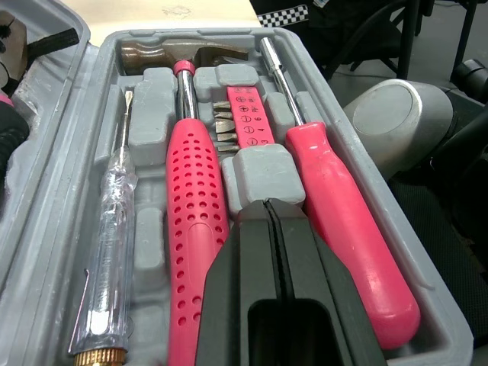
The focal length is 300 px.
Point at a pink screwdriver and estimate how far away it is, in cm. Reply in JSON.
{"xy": [343, 213], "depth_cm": 10.0}
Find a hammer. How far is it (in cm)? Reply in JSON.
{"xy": [194, 197], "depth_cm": 10.3}
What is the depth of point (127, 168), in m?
0.12
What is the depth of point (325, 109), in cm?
14.0
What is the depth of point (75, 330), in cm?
8.0
